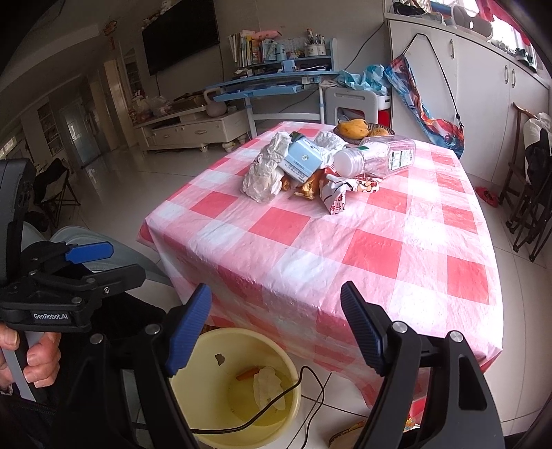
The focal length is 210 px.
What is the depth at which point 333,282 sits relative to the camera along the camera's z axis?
0.181m

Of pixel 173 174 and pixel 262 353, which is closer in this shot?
pixel 262 353

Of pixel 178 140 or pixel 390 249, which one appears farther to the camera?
pixel 178 140

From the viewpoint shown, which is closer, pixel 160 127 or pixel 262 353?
pixel 262 353

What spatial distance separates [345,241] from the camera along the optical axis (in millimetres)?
216

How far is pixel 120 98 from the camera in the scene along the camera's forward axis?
7.786 ft

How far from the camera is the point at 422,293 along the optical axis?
153 millimetres

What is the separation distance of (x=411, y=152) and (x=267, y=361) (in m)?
0.521

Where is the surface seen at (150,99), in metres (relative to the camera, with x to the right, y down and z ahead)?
(-1.472, -1.552, 1.807)

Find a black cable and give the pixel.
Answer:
(300, 378)

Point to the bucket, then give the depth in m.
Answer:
(193,397), 0.288 m

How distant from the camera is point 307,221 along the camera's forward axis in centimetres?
24.8

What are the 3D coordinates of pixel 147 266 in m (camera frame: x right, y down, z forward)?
(-0.388, 0.106, 0.551)

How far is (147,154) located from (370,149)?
2.747 meters

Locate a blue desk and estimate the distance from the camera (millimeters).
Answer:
[276, 83], 962 millimeters

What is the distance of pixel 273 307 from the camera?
0.657 feet

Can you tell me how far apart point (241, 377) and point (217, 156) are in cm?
156.0

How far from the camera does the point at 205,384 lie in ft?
1.146

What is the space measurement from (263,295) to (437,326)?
0.164 meters

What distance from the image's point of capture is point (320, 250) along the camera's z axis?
21.1 cm
